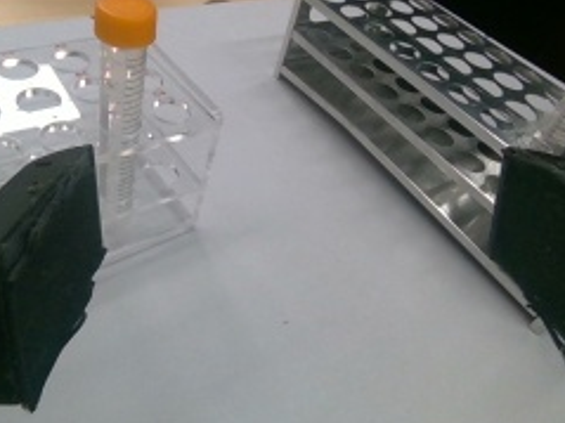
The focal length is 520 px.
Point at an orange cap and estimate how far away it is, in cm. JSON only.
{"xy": [124, 10], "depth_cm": 17.1}
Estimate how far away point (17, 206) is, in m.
0.074
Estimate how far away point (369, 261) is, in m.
0.279
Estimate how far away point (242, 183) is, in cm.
30.1
